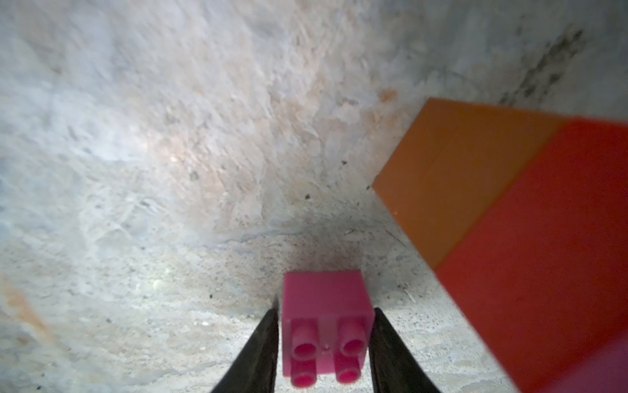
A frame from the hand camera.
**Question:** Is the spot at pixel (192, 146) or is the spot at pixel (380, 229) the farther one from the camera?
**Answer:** The spot at pixel (380, 229).

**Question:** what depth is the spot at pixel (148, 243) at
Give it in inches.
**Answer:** The depth is 3.0 inches.

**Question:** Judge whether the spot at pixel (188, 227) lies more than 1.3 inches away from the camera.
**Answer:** yes

